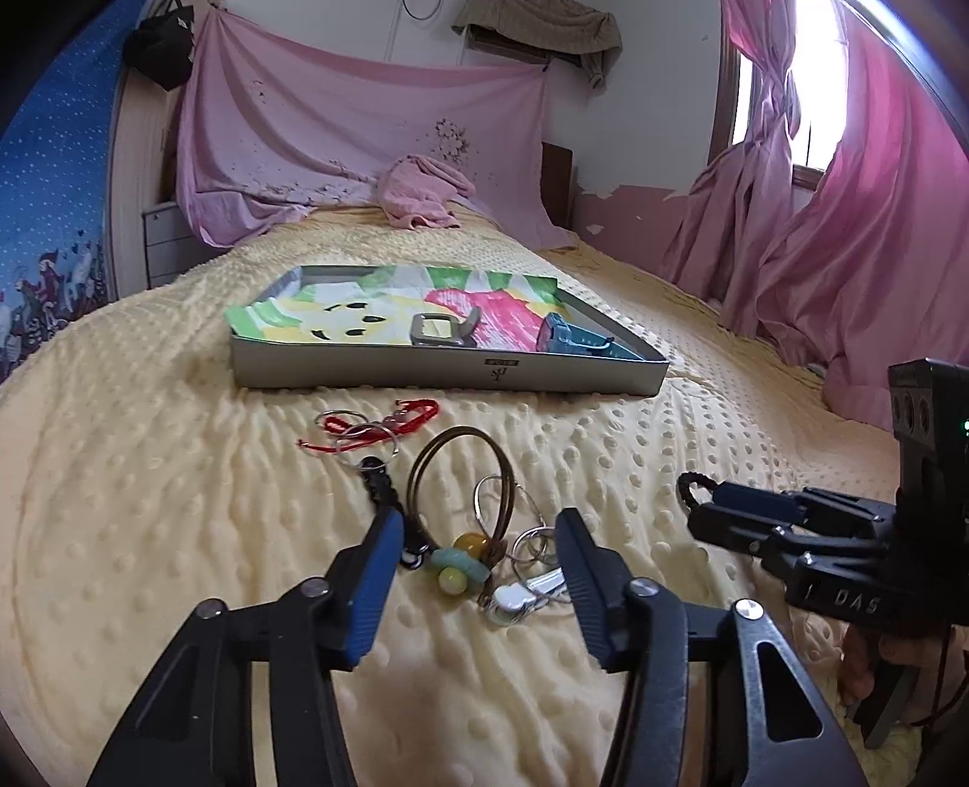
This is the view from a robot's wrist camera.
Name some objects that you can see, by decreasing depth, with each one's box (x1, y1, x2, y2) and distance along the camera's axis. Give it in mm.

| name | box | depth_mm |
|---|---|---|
| pink cloth | [377, 156, 475, 229] | 1066 |
| blue wristwatch | [536, 312, 643, 360] | 282 |
| red string bracelet | [297, 399, 440, 453] | 208 |
| gray shallow box | [231, 266, 669, 397] | 204 |
| black hair tie | [677, 472, 718, 512] | 197 |
| silver metal ring | [508, 525, 571, 604] | 169 |
| black braided keychain | [359, 456, 432, 570] | 167 |
| silver metal ring | [506, 535, 558, 568] | 158 |
| brown cord bracelet | [405, 426, 516, 598] | 149 |

